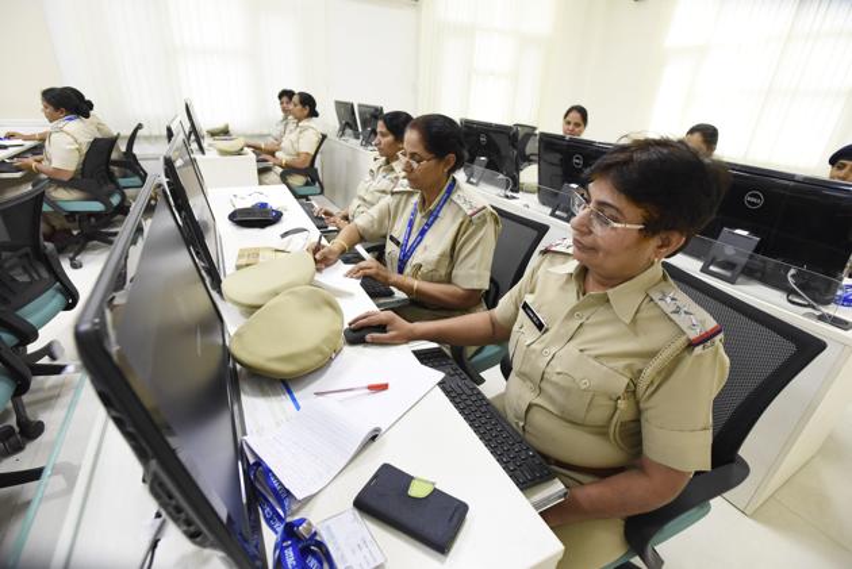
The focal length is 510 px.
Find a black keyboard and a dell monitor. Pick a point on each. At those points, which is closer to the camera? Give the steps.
Black keyboard: at (487, 422), depth: about 93.3 cm
Dell monitor: at (192, 207), depth: about 124.5 cm
Compare the depths: 93.3 < 124.5
Answer: black keyboard
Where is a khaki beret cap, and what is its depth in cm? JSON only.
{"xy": [291, 334], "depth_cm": 98.7}
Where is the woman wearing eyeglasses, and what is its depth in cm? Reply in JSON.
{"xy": [426, 229], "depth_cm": 151.0}
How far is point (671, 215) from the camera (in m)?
0.830
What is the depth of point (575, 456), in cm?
97.5
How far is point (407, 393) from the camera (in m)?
0.945
